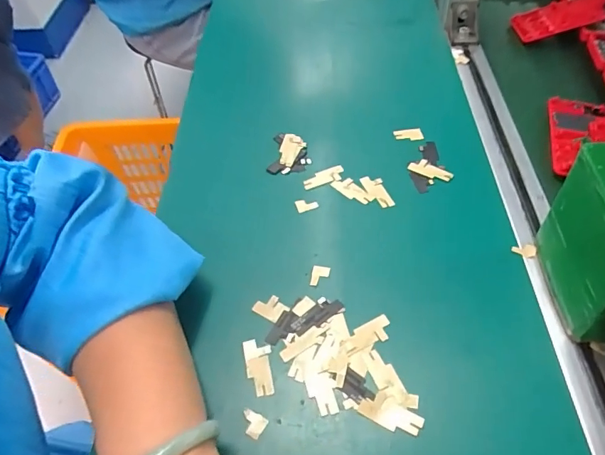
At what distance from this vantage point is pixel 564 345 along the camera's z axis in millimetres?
300

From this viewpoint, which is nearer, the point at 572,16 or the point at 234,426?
the point at 234,426

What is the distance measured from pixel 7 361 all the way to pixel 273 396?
14.5 centimetres

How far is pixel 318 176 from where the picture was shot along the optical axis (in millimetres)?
420

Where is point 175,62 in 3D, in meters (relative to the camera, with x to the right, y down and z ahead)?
(-0.276, -0.369, 1.062)

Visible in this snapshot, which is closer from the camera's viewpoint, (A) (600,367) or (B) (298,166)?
(A) (600,367)

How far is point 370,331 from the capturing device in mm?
321

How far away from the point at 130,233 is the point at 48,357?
0.087 m

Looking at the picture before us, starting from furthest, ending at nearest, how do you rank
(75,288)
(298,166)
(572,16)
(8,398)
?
1. (572,16)
2. (298,166)
3. (75,288)
4. (8,398)

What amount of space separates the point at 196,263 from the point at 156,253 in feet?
0.090

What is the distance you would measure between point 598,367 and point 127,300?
0.311 m

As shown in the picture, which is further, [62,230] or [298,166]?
[298,166]

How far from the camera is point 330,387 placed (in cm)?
30.1

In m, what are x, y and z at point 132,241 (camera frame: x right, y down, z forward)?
(-0.110, 0.009, 0.320)

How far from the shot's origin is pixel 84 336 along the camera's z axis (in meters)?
0.286

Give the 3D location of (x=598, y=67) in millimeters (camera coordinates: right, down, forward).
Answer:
(331, -179, 466)

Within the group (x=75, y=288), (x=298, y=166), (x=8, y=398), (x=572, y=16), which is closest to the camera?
(x=8, y=398)

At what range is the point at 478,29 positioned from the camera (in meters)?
0.532

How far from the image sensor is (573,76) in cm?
48.0

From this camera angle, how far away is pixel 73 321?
0.941 ft

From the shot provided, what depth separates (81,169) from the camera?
0.308m

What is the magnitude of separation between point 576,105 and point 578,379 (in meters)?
0.293

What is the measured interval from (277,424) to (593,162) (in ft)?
0.834
